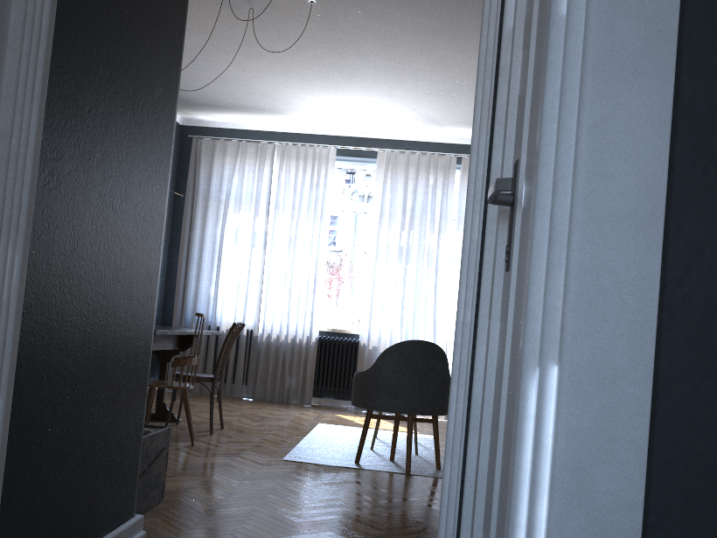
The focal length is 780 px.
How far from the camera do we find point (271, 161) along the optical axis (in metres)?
8.39

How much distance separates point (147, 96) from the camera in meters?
2.59

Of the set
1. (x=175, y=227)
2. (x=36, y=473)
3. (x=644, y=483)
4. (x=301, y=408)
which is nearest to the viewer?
(x=644, y=483)

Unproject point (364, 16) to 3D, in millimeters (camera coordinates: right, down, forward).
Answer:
(37, -1747, 5420)

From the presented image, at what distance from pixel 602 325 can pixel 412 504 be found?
3359 mm

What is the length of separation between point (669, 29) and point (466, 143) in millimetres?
7911

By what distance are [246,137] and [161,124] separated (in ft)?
19.6

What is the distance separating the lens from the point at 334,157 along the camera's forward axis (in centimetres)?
836

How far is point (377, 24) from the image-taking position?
5552 millimetres

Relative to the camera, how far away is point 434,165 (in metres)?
8.27

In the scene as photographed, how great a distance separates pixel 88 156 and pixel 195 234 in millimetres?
6342

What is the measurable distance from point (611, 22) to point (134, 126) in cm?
206

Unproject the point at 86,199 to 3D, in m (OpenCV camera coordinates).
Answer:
(-0.77, -0.19, 2.17)

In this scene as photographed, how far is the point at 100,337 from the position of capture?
2343 mm

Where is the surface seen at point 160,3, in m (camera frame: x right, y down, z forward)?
(-0.67, -0.90, 2.64)

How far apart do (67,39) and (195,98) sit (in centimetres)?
595

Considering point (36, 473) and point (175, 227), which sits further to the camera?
point (175, 227)

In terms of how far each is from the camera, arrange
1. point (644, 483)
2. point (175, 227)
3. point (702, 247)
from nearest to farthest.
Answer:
point (644, 483), point (702, 247), point (175, 227)

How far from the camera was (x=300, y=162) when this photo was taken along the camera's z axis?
8.38 meters

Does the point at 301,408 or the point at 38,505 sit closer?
the point at 38,505

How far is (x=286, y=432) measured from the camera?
5.94 metres

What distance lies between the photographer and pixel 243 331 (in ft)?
27.0

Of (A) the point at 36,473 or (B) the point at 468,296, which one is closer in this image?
(B) the point at 468,296
